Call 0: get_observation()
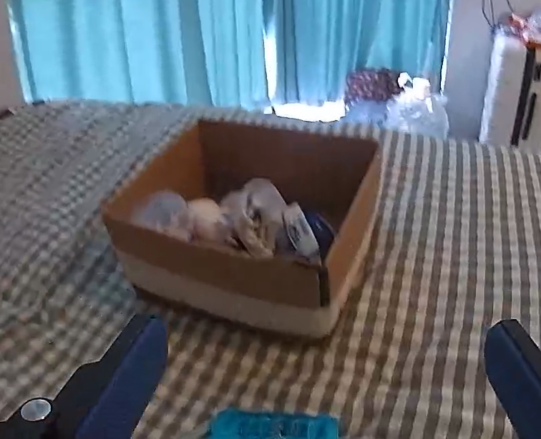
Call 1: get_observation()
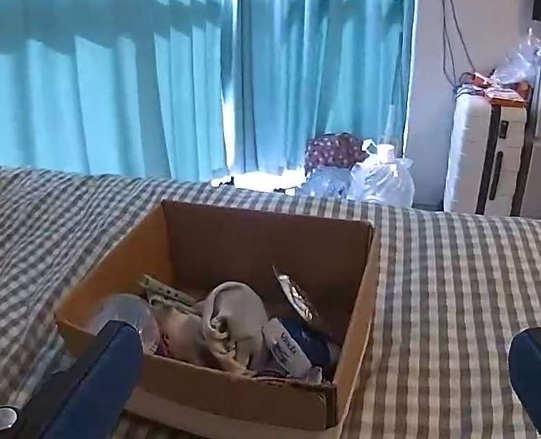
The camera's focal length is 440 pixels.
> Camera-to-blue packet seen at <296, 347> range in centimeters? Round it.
32
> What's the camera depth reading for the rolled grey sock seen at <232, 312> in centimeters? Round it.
34
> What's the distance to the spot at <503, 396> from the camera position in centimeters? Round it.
31
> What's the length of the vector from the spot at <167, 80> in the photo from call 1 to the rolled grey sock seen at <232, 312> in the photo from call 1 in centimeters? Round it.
145
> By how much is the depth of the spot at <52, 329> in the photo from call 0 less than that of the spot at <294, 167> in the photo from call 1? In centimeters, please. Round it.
201
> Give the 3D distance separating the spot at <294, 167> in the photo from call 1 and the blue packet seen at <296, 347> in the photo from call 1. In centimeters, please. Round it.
213
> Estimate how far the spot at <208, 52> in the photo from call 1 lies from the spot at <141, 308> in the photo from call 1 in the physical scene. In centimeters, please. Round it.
186
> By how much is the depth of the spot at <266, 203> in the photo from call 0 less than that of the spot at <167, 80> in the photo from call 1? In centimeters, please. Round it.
120
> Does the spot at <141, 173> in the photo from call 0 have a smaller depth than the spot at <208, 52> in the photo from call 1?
yep
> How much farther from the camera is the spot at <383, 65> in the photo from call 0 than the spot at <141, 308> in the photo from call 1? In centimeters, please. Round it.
189
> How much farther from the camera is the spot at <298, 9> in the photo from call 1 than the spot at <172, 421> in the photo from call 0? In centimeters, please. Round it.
172
